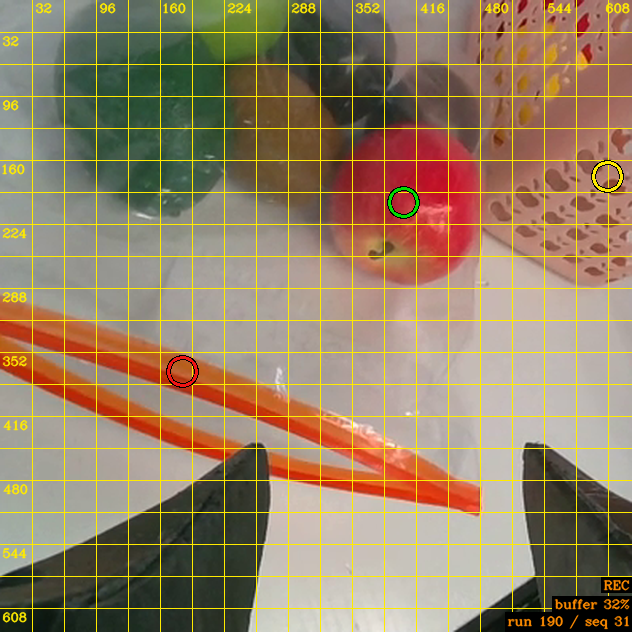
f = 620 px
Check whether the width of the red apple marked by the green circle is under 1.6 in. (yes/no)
no

